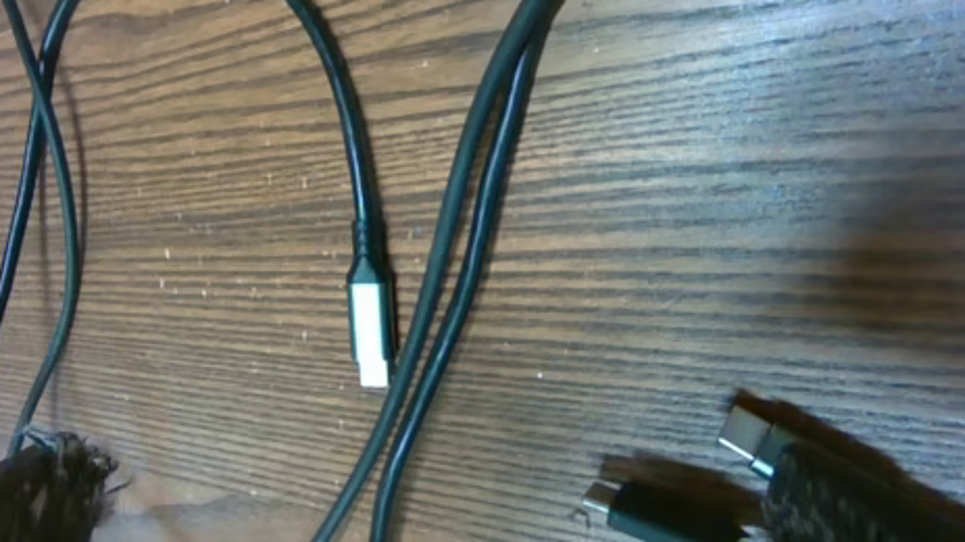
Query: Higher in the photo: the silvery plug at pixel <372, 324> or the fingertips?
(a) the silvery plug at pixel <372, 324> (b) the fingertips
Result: (a) the silvery plug at pixel <372, 324>
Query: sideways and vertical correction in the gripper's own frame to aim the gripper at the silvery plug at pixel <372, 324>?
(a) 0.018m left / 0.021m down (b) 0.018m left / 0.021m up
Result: (a) 0.018m left / 0.021m down
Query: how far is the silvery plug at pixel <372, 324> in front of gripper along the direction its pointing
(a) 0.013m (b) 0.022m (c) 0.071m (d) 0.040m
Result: (c) 0.071m
